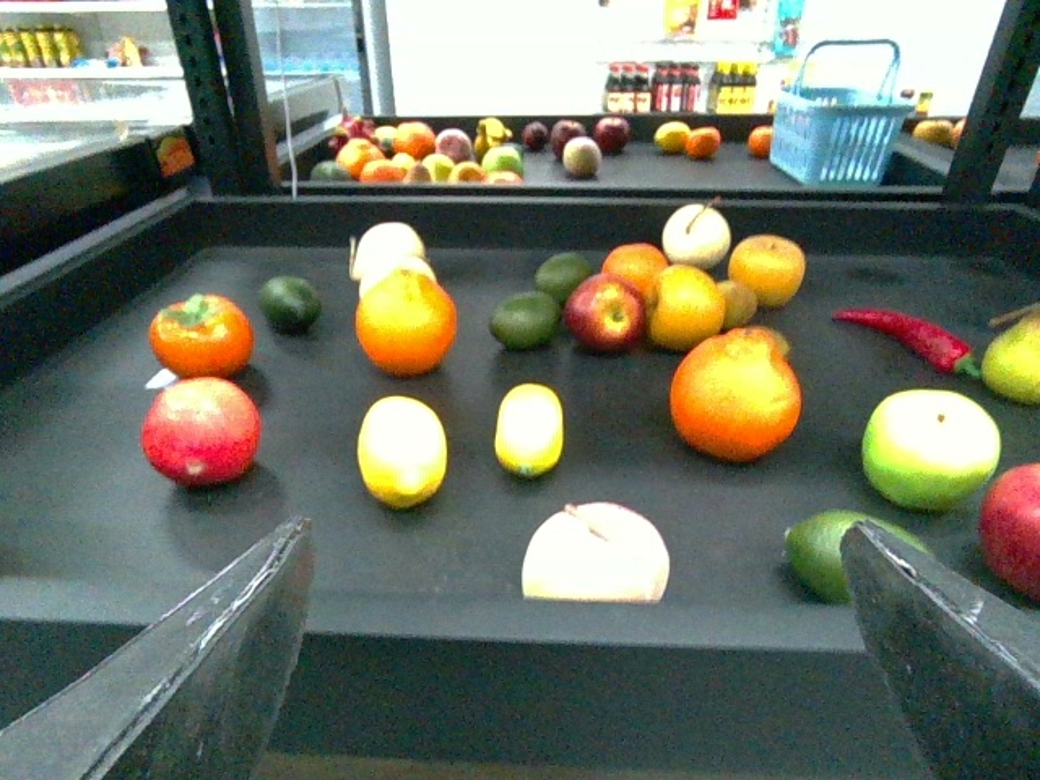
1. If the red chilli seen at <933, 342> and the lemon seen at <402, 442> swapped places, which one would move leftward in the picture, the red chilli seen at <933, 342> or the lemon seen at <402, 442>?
the red chilli
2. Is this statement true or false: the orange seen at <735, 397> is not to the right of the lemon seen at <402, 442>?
false
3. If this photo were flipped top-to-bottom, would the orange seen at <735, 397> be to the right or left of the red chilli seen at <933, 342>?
left
